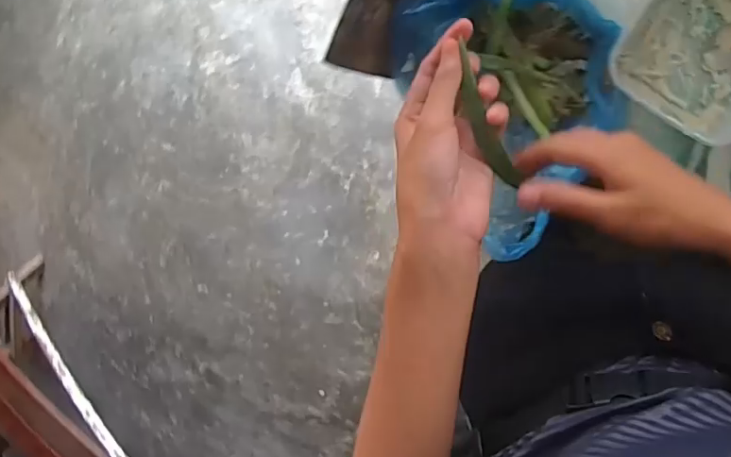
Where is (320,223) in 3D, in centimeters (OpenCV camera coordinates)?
(-12.3, -1.1, 157.5)

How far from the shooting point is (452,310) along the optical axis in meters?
0.331

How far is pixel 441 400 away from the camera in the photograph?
13.61 inches

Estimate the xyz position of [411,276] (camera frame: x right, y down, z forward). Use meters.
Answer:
(0.026, 0.027, 0.327)

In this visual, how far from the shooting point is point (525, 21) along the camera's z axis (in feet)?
1.534

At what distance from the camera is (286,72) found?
1524 mm

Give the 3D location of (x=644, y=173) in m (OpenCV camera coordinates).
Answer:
(0.156, -0.031, 0.298)

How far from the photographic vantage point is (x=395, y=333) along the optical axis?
0.337 m

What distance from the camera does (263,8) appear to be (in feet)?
5.101

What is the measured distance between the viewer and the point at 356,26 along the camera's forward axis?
17.39 inches

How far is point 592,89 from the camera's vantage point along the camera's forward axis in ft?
1.530

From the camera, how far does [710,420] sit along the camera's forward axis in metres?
0.277
